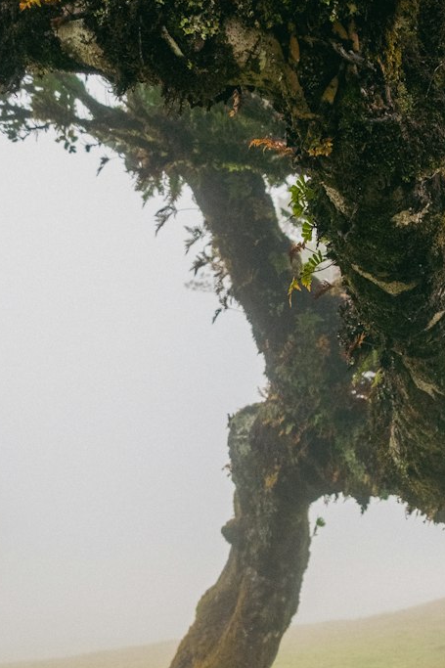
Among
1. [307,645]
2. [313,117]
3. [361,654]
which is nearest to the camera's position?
[313,117]

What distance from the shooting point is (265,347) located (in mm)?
13420

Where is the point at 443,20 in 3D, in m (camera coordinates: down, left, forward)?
(-1.85, -1.31, 4.76)

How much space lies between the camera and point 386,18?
4.36m

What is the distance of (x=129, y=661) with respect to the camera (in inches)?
1620

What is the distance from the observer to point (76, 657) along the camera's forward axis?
1730 inches

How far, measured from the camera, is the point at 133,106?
12.0 meters

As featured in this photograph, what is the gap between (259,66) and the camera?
14.6 feet

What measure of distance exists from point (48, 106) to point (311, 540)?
28.2 ft

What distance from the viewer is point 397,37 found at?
4509mm

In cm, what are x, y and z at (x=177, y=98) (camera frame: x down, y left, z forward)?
(-146, 28, 494)

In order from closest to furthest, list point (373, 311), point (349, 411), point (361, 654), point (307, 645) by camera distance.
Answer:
point (373, 311) → point (349, 411) → point (361, 654) → point (307, 645)

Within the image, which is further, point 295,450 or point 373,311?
point 295,450

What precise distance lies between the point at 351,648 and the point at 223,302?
29.6m

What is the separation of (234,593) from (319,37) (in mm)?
11054

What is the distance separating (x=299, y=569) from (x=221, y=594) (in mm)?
1508

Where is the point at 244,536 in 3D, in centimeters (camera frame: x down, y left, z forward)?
(360, -40, 1327)

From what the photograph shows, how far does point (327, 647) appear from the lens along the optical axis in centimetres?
3944

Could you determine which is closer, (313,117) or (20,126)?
(313,117)

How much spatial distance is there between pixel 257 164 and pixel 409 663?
82.8ft

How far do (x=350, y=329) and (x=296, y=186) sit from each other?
236 centimetres

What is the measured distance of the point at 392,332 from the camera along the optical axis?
6.10 metres
